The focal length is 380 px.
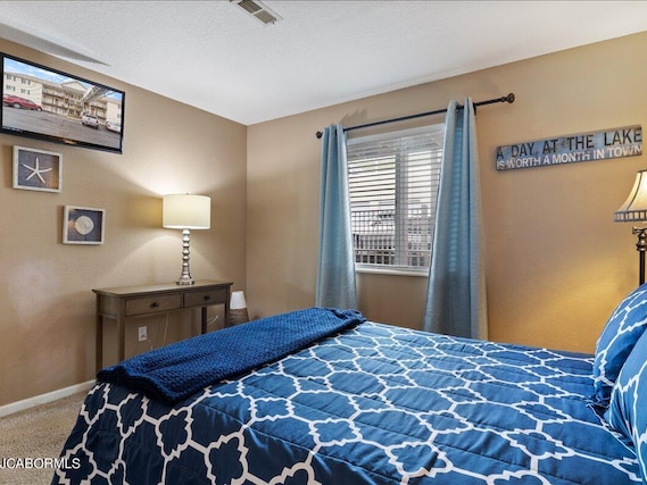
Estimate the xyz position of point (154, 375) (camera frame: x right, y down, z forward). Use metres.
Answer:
(-0.57, 0.45, 1.27)

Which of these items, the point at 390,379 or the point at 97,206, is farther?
the point at 97,206

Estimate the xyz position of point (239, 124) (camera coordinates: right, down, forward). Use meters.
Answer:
(-0.93, -1.30, 4.16)

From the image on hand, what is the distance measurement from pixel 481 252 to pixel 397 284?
79cm

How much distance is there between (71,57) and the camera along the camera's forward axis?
8.90ft

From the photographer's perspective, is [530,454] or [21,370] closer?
[530,454]

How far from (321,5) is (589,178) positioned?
6.64ft

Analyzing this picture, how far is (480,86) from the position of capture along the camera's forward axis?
293 centimetres

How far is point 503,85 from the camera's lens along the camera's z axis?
9.30 feet

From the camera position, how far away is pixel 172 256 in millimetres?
3485

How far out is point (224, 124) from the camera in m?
3.98

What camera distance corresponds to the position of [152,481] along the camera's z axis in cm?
109

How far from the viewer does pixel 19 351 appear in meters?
2.54

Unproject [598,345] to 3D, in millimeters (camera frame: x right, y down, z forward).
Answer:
(962, 362, 1342)

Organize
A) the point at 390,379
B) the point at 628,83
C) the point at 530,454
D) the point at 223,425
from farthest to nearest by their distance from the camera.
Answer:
the point at 628,83
the point at 390,379
the point at 223,425
the point at 530,454

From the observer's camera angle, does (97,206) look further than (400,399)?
Yes

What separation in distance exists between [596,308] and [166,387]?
8.59 ft

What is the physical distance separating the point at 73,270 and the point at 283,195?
200 cm

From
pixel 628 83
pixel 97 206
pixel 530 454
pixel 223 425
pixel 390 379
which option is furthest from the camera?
pixel 97 206

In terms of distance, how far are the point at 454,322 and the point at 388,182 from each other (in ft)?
4.32

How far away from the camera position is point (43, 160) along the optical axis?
2.61 meters

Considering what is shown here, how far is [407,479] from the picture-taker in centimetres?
82

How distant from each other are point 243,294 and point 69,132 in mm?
2135
